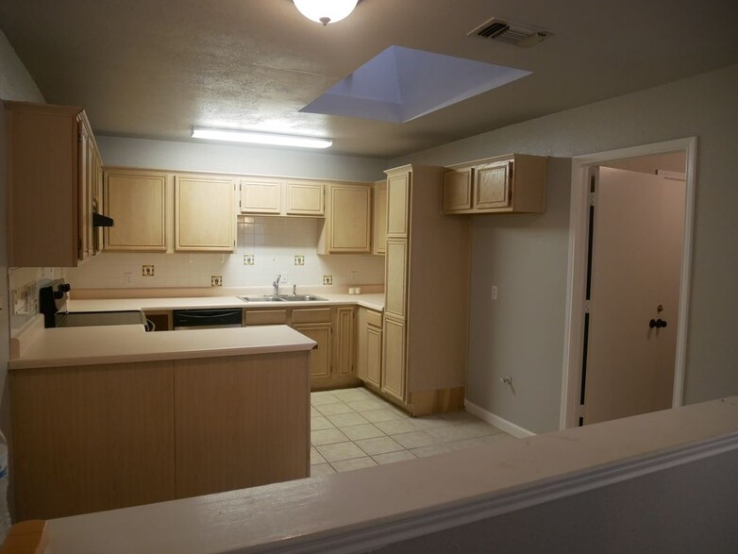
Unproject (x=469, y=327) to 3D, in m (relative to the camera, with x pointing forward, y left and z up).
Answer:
(4.67, -0.89, -0.44)

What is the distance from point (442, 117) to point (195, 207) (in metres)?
2.54

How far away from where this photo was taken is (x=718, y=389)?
271 cm

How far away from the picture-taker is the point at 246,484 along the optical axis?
2830 mm

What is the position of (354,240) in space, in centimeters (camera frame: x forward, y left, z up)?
(572, 16, 40)

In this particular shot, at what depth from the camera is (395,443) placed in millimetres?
3989

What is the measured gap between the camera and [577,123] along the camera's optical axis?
11.7 feet

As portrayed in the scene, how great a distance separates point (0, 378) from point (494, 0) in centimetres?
254

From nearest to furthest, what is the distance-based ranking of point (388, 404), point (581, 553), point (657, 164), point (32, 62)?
1. point (581, 553)
2. point (32, 62)
3. point (657, 164)
4. point (388, 404)

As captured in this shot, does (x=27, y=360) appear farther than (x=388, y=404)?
No

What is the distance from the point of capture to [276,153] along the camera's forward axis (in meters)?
5.53

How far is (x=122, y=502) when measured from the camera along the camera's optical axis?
2572mm

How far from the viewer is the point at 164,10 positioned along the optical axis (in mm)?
2183

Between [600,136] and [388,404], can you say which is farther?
[388,404]

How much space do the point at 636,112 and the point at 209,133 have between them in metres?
3.28

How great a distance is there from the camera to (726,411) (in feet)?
4.87

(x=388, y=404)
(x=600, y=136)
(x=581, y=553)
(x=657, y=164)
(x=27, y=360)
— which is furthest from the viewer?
(x=388, y=404)

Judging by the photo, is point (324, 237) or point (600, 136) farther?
point (324, 237)

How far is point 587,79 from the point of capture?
2941mm

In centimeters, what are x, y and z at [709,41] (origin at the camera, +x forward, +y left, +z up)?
(235, -152, 105)

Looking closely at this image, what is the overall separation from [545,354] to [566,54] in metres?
2.12

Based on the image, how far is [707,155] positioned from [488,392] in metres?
2.47

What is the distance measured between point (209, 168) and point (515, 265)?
315cm
